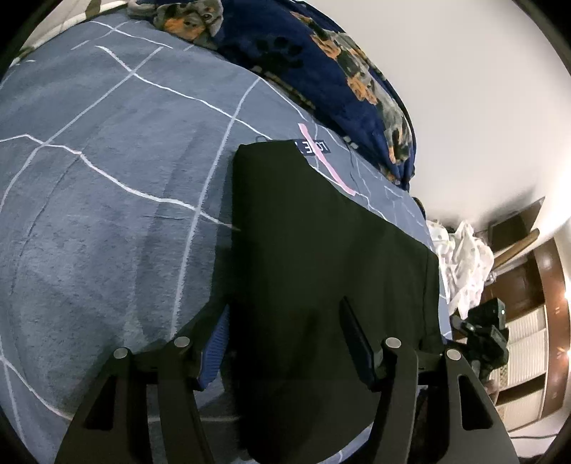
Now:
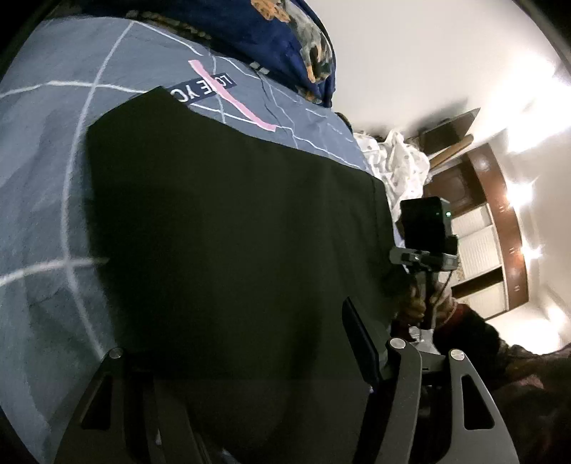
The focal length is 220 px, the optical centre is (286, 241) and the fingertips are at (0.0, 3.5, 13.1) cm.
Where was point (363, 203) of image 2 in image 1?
[415, 264]
